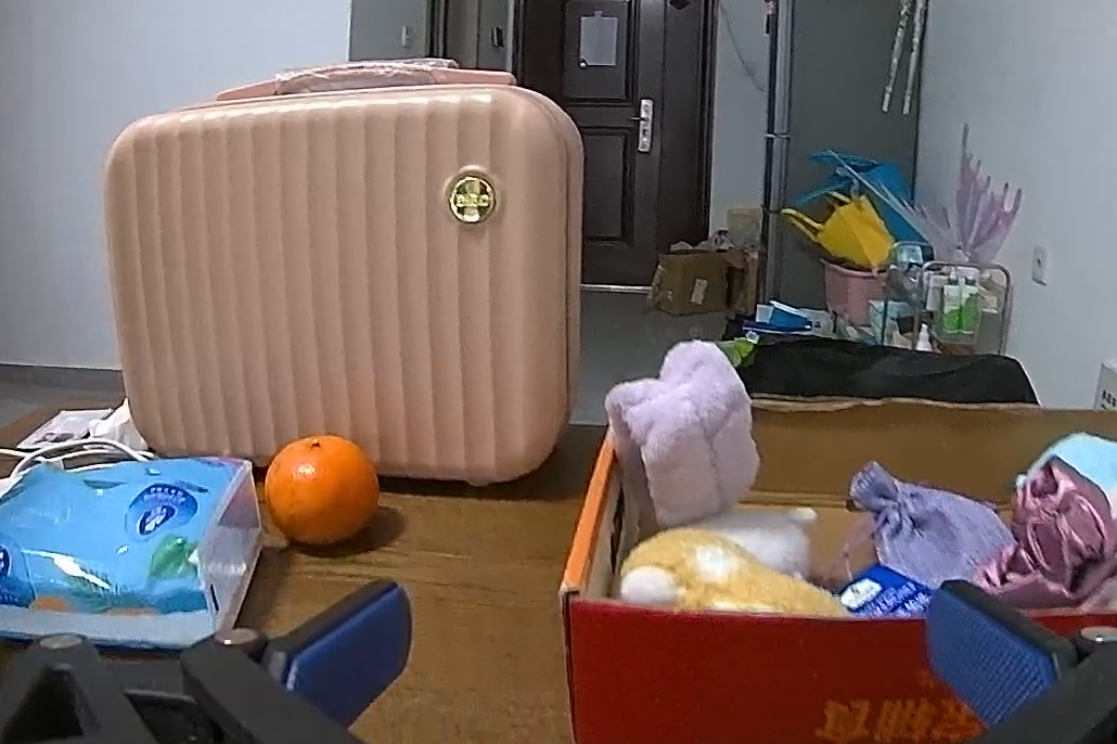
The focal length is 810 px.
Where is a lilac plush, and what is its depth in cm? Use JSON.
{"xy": [684, 423], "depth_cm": 31.9}
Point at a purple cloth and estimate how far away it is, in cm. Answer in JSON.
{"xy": [932, 536], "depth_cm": 37.8}
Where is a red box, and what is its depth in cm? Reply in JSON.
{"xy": [660, 683], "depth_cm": 25.9}
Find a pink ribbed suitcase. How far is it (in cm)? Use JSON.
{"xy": [352, 257], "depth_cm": 42.6}
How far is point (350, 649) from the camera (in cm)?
11.1
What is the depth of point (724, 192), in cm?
469.6
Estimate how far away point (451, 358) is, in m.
0.44
